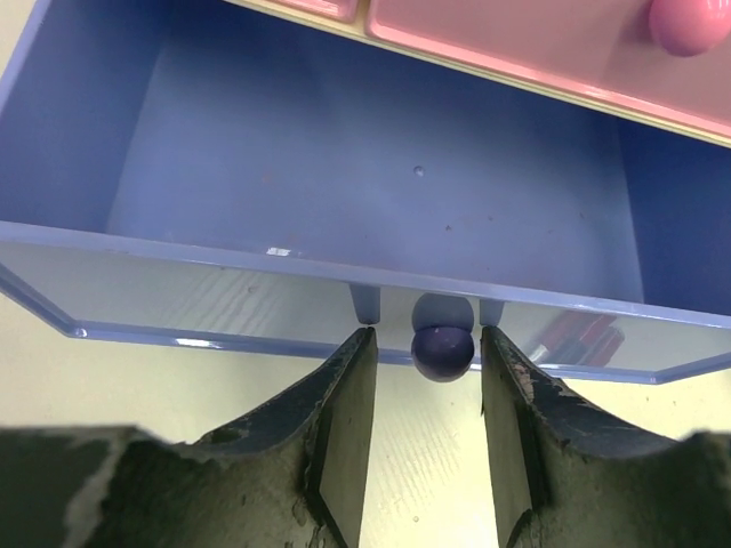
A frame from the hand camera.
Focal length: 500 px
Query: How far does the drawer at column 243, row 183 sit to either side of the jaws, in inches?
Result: Left: 2.8 inches
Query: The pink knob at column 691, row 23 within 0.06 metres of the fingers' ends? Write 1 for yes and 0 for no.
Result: 0
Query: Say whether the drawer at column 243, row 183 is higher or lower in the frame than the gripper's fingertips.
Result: Higher
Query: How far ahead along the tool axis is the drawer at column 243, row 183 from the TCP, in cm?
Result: 6.9 centimetres
